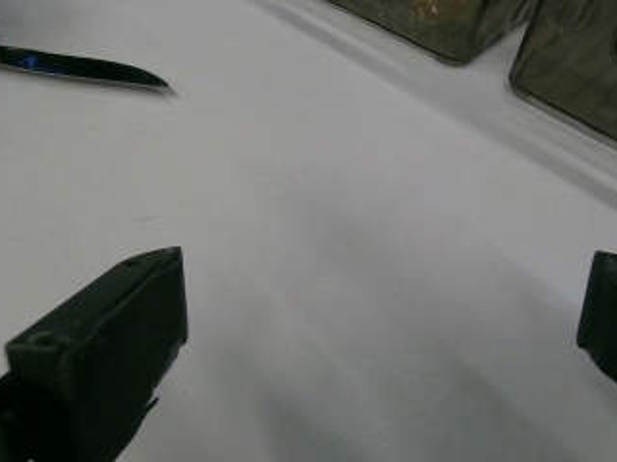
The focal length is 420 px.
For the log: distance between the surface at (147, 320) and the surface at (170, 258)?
0.013 m
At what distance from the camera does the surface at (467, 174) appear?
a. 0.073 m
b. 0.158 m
b
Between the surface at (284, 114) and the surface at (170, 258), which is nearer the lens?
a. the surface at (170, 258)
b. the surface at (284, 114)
a
